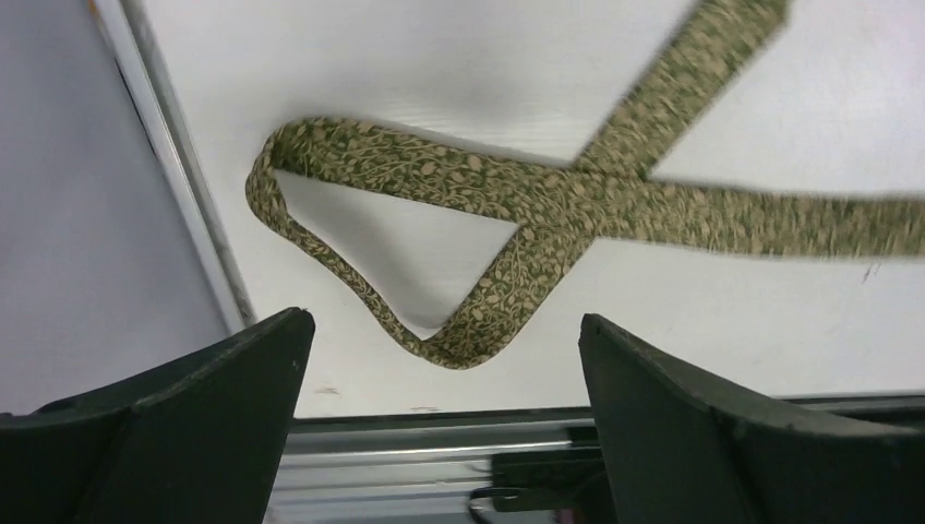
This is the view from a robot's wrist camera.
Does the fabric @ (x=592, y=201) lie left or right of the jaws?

right

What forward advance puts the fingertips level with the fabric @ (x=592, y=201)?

approximately 3.9 inches

